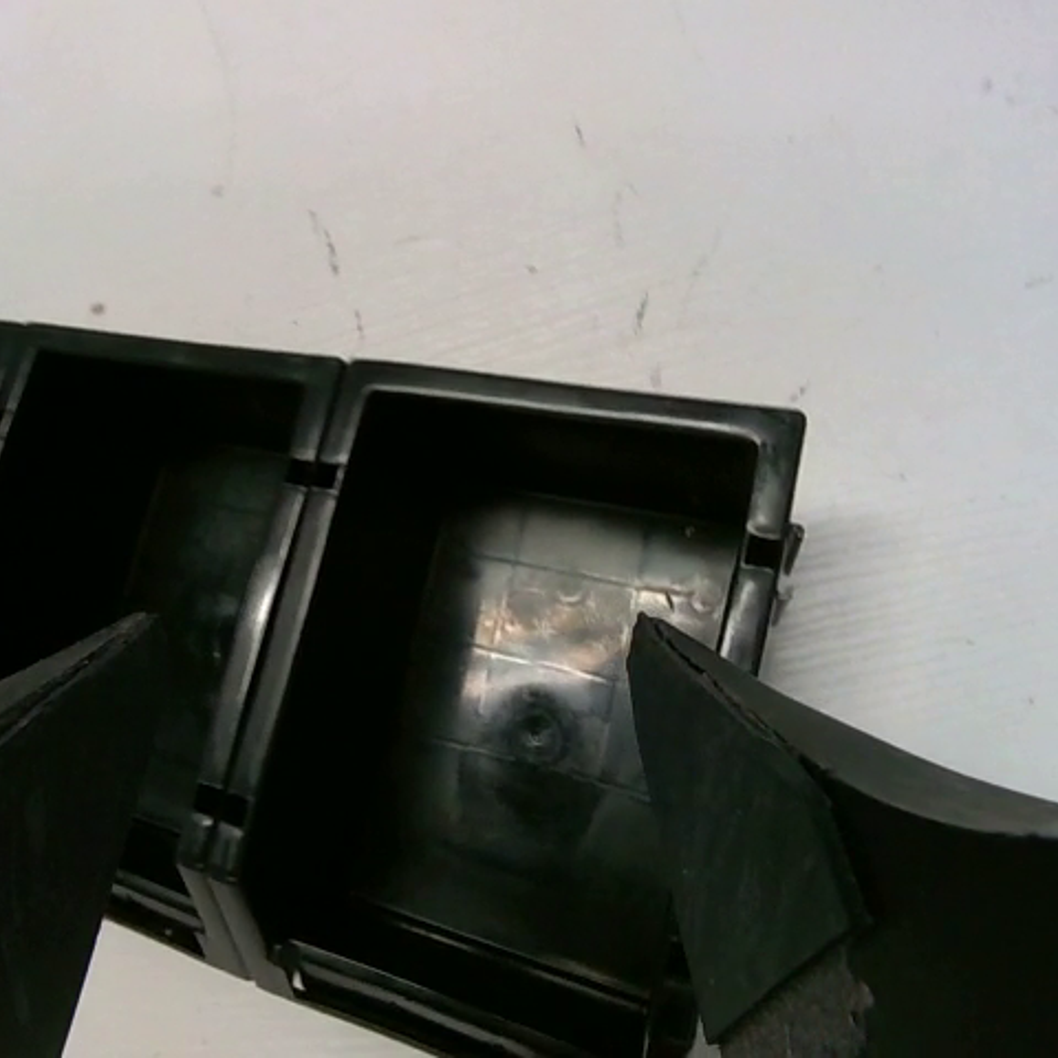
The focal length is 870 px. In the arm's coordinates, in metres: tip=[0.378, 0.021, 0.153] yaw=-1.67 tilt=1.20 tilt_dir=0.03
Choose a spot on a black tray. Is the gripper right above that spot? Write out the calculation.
Black tray: pixel (435, 865)
Where the gripper would land: (548, 712)
Offset right in the image ≈ -0.038 m
Offset up in the image ≈ -0.047 m
Image right, in the arm's axes = (cos(yaw), sin(yaw)) = (cos(-1.67), sin(-1.67)) = (-0.099, -0.995)
Image up, in the arm's axes = (-sin(yaw), cos(yaw)) = (0.995, -0.099)
Move = offset right × image right + offset up × image up = -0.038 × (-0.099, -0.995) + (-0.047) × (0.995, -0.099) = (-0.043, 0.042) m
Goal = tip + move = (0.378, 0.021) + (-0.043, 0.042) = (0.335, 0.063) m
Distance to move = √((-0.043)² + 0.042²) = 0.060 m
Lined up (within 0.02 m)? 0.060 ≥ 0.02, so no
